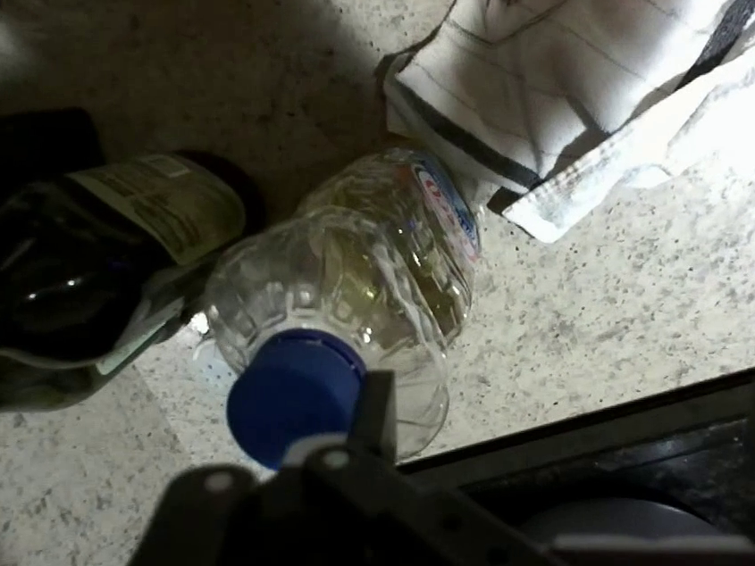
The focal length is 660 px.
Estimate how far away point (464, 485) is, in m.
0.470
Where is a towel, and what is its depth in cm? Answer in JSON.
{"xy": [559, 95], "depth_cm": 37.3}
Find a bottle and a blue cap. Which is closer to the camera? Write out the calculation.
Bottle: at (337, 295), depth ~ 21.9 cm
Blue cap: at (293, 395), depth ~ 19.5 cm
Compare the depths: 19.5 < 21.9
Closer: blue cap
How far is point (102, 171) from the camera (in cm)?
34.2
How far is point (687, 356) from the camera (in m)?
0.464
